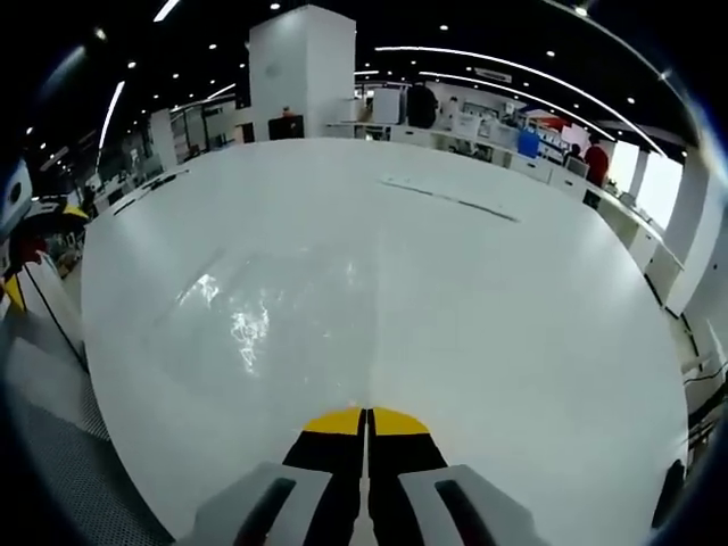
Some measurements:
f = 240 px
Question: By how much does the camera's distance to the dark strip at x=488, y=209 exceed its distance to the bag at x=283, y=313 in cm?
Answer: 19.3 centimeters

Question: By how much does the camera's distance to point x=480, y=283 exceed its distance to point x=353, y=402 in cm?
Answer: 9.1 centimeters

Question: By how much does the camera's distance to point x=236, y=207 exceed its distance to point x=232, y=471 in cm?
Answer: 28.9 centimeters

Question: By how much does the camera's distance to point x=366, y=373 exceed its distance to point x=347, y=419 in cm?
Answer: 7.6 centimeters

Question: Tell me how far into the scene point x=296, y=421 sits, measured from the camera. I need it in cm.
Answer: 14.0 centimeters

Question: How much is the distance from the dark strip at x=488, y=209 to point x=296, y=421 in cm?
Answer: 45.7 centimeters

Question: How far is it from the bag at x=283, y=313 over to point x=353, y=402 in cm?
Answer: 10.3 centimeters

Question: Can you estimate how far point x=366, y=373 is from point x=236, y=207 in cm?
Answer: 40.2 centimeters

